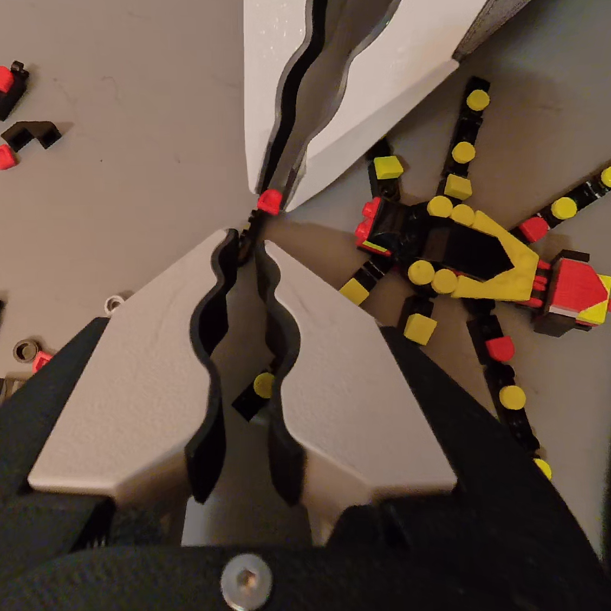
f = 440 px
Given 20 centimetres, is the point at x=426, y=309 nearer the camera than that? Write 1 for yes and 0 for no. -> 1
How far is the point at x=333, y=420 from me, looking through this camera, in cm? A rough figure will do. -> It's 8 centimetres away.
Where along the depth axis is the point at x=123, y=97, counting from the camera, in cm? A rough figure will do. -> 16 centimetres, roughly.
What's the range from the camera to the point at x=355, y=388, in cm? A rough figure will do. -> Roughly 8 centimetres.
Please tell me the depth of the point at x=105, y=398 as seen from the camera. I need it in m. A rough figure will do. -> Depth: 0.07 metres.
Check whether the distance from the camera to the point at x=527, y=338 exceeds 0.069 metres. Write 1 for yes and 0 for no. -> 1
